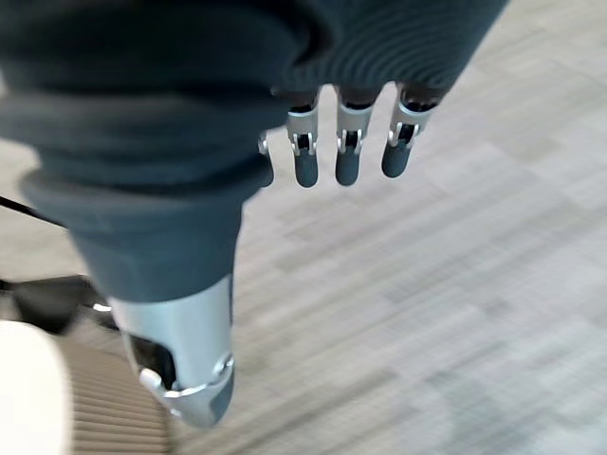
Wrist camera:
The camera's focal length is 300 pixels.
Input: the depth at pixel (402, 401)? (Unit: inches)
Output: 22.1 inches
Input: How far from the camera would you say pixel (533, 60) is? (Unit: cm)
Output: 97.4 centimeters
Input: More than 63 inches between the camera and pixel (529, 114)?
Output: no
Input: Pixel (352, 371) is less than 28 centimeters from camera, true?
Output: no
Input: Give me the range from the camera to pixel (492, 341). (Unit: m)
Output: 0.581 meters
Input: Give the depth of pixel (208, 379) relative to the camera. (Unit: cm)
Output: 7.4 centimeters
